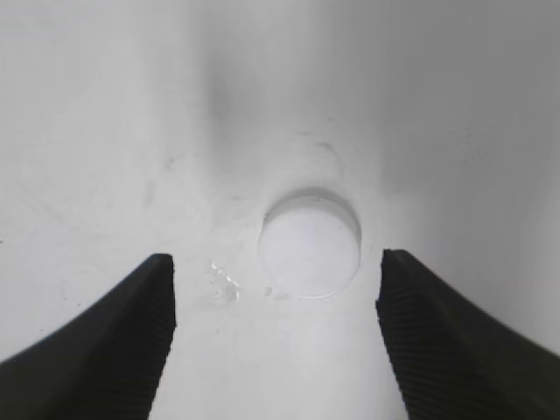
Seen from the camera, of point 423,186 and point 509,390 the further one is point 423,186.
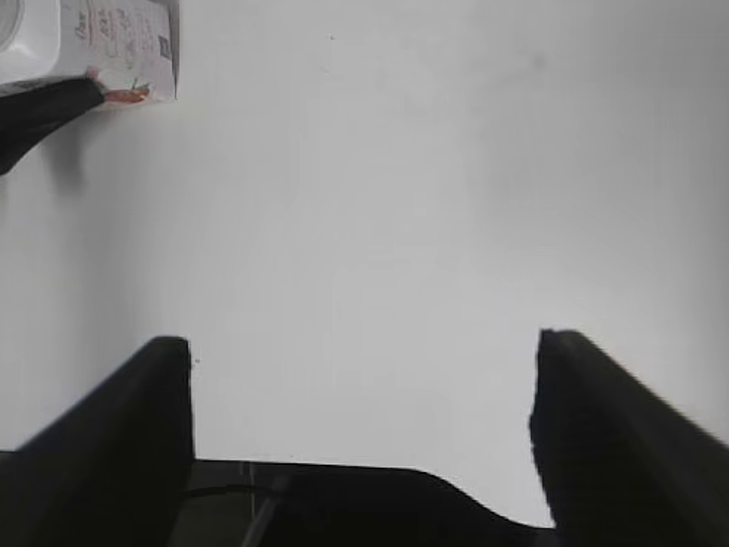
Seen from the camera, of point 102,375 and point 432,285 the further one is point 102,375.
